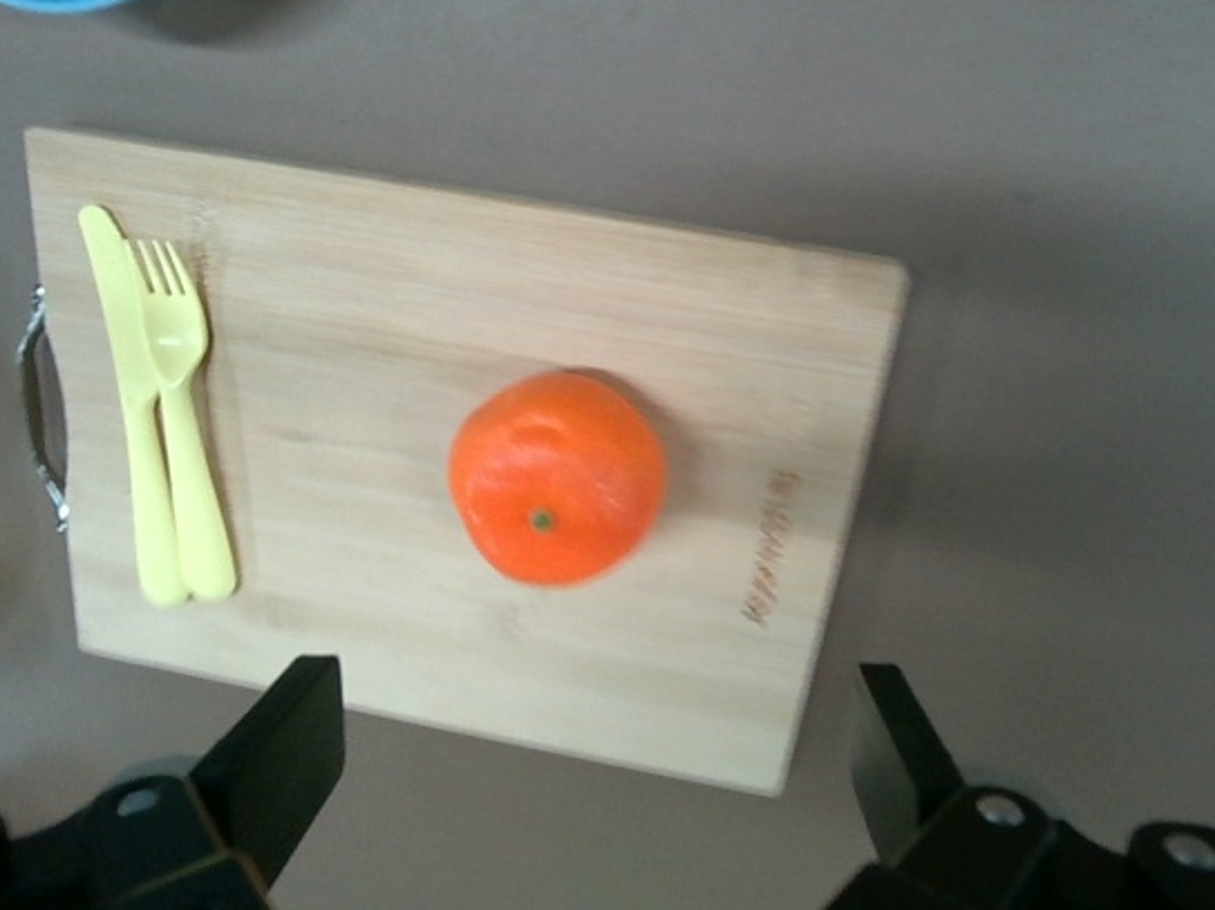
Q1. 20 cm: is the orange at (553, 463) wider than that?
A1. no

